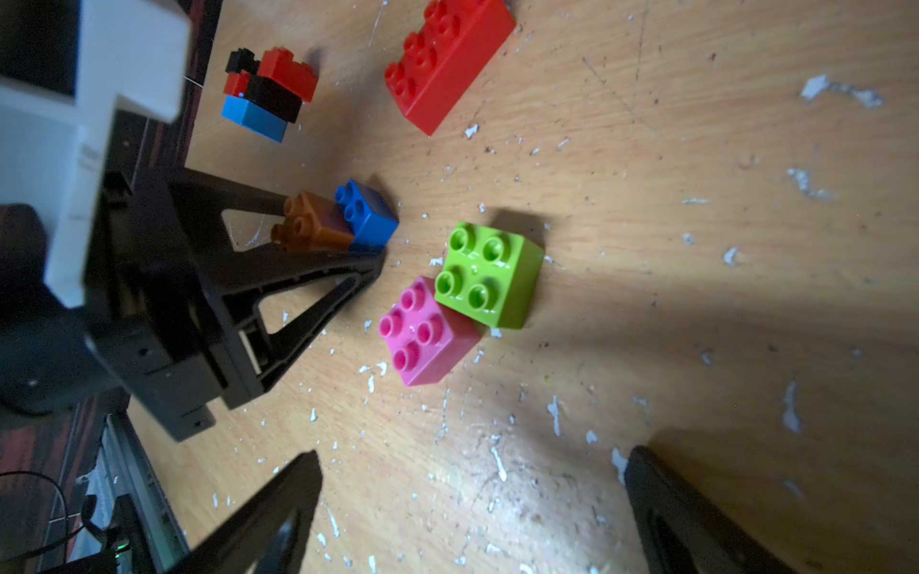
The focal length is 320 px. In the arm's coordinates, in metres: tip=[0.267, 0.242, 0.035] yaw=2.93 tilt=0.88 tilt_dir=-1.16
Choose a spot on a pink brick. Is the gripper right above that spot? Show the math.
Pink brick: at (423, 332)
Where the gripper would land: (512, 446)
Offset right in the image ≈ -0.027 m
Offset up in the image ≈ 0.039 m
Image right, in the arm's axes = (cos(yaw), sin(yaw)) = (cos(2.93), sin(2.93)) = (-0.978, 0.210)
Image up, in the arm's axes = (-sin(yaw), cos(yaw)) = (-0.210, -0.978)
Move = offset right × image right + offset up × image up = -0.027 × (-0.978, 0.210) + 0.039 × (-0.210, -0.978) = (0.018, -0.044) m
Goal = tip + move = (0.267, 0.242) + (0.018, -0.044) = (0.285, 0.198) m
Distance to move = √(0.018² + (-0.044)²) = 0.048 m
Lined up (within 0.02 m)? 0.048 ≥ 0.02, so no
